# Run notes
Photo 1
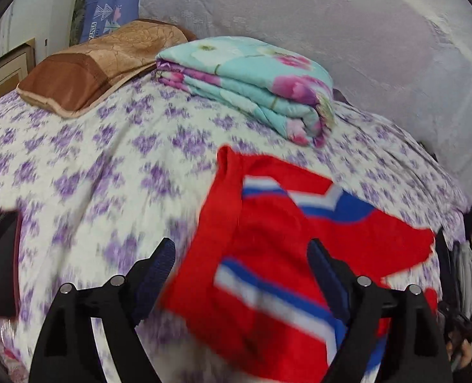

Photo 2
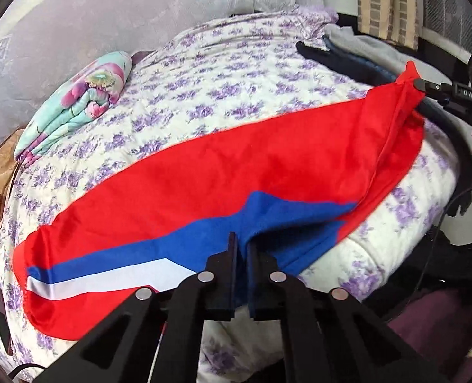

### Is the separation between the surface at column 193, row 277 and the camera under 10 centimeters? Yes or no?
Yes.

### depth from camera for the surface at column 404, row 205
About 15.2 centimeters.

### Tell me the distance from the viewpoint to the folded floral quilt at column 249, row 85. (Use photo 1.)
About 37.3 centimeters.

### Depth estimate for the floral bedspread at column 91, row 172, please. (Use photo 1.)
About 20.1 centimeters.

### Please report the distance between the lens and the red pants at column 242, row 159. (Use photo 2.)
About 20.3 centimeters.

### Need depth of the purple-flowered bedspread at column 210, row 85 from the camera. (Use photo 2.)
About 39.0 centimeters.

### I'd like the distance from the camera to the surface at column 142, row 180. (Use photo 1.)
About 23.3 centimeters.

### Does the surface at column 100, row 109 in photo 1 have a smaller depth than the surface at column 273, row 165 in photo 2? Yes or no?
No.

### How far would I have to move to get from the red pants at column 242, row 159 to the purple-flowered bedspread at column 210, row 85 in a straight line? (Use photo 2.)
About 28.2 centimeters.

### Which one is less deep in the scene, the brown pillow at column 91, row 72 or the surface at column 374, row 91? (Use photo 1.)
The brown pillow at column 91, row 72.

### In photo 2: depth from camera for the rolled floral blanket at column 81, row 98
About 35.7 centimeters.

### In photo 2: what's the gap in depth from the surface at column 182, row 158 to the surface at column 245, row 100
About 10.2 centimeters.

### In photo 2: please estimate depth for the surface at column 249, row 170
About 19.3 centimeters.

